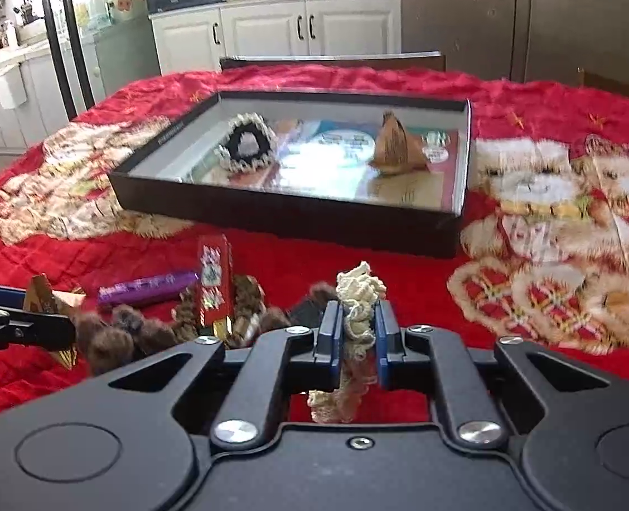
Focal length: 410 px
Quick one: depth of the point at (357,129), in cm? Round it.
44cm
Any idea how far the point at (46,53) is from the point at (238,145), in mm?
2445mm
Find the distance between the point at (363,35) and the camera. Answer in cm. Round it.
161cm
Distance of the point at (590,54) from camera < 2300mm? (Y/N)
Y
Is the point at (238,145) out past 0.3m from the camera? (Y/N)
Y
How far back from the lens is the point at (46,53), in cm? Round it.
194cm
